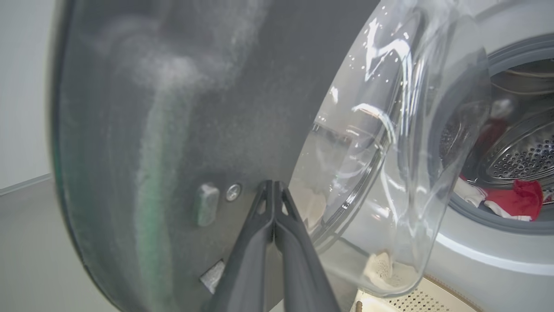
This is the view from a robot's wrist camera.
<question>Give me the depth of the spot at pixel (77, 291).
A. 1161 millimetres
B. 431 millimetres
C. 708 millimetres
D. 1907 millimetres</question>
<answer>B</answer>
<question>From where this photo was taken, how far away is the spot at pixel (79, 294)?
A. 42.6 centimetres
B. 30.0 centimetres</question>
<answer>A</answer>
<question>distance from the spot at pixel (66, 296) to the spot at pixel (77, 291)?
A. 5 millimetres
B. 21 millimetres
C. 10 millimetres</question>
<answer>B</answer>
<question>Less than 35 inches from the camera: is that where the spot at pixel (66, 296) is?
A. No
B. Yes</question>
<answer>B</answer>
